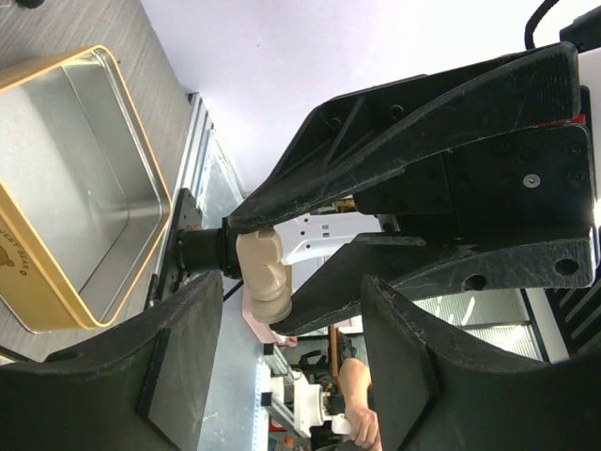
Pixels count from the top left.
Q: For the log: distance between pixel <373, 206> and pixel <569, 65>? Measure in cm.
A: 9.7 centimeters.
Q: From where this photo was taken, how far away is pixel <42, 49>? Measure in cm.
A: 35.8 centimeters.
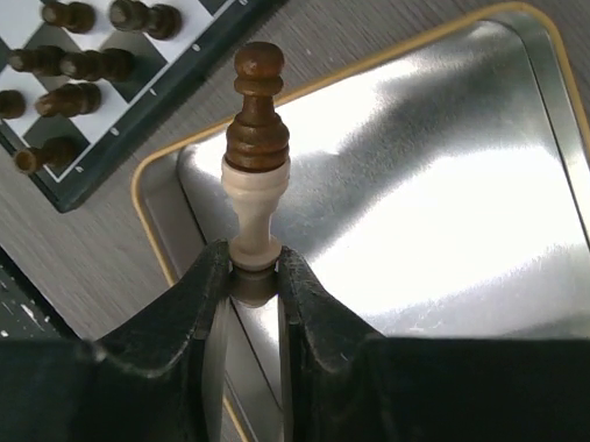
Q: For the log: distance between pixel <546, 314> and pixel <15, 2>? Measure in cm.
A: 31.7 centimeters.
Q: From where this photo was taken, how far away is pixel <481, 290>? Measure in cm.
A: 26.5 centimeters.
